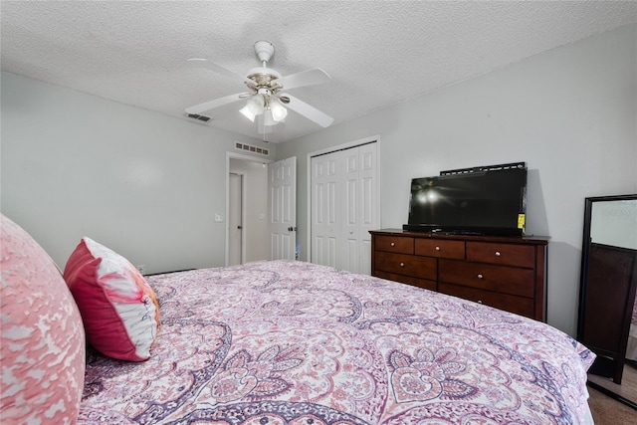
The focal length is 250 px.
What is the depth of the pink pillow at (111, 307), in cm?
77.9
